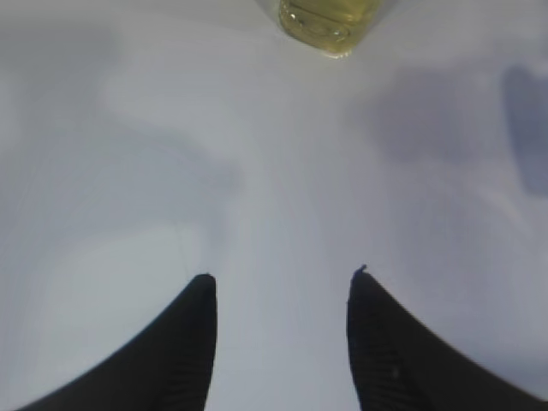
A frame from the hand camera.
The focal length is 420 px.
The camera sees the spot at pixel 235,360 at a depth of 11 inches.
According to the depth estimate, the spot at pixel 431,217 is 12 inches from the camera.
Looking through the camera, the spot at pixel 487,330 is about 12 inches away.
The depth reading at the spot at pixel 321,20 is 11 inches.
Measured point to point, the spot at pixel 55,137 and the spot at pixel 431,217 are 11 inches apart.
